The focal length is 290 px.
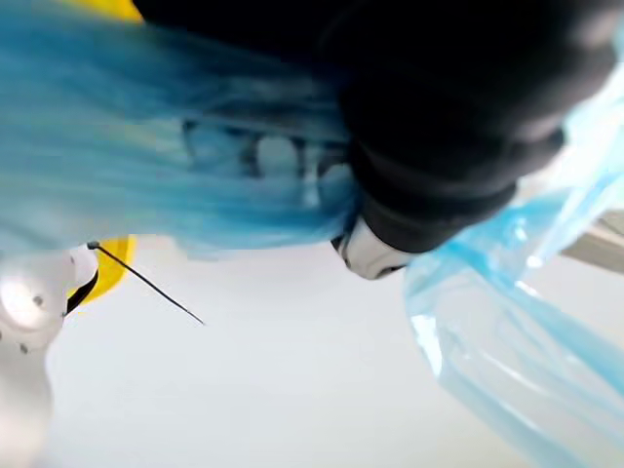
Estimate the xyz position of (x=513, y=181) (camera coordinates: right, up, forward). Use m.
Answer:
(0.039, 0.012, 0.061)

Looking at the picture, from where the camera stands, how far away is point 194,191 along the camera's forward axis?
99 millimetres

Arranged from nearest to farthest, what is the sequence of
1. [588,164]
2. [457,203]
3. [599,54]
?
[599,54] → [457,203] → [588,164]

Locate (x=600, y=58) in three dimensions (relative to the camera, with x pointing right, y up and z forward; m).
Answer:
(0.041, 0.027, 0.043)

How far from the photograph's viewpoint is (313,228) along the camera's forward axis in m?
0.108

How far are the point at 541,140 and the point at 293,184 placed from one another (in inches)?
2.61

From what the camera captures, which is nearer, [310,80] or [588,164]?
[310,80]

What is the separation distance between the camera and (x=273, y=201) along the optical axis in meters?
0.101

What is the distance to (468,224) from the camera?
7.0cm

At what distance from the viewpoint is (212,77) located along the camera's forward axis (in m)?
0.075

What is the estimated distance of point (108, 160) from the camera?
94mm

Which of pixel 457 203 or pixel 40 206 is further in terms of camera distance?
pixel 40 206

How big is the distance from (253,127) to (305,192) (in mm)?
26

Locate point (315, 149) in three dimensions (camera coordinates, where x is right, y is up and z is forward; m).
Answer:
(-0.002, 0.028, 0.089)

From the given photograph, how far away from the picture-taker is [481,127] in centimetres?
5.1

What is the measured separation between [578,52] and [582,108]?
0.179 meters

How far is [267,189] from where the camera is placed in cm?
10.0

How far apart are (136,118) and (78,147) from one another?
4.2 centimetres

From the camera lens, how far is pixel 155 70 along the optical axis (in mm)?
70

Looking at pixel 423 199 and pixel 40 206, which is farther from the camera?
pixel 40 206

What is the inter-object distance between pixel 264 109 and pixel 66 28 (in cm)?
5.3

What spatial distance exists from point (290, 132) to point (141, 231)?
7.7 cm

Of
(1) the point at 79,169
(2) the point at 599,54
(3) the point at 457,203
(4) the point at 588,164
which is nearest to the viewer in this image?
(2) the point at 599,54
